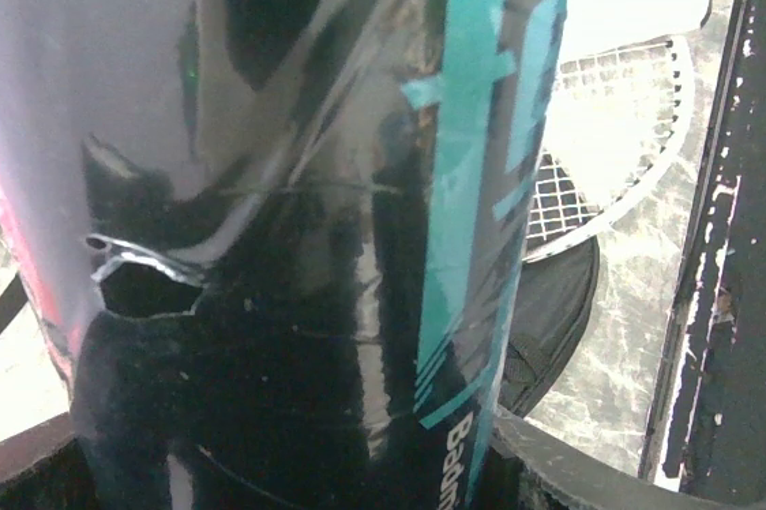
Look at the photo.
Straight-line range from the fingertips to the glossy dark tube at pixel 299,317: 9 cm.
